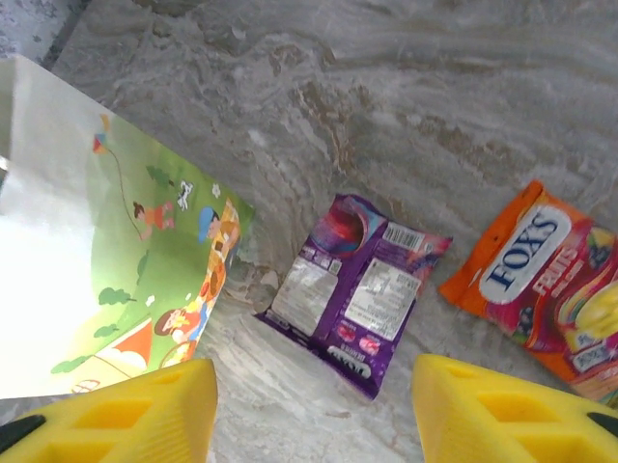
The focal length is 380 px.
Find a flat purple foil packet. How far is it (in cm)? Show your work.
Position in the image: (352, 289)
Edges: (316, 355), (383, 215)
Span in the image = sqrt((383 - 316)^2 + (355 - 215)^2) = 155 px
Actual span: about 14.5 cm
Depth = focal length * actual span / span in the image = 380 * 14.5 / 155 = 35.5 cm
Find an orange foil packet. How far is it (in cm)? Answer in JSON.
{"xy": [541, 270], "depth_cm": 30.4}
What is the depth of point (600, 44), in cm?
37.8
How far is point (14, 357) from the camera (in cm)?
21.4
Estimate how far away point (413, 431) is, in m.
0.325
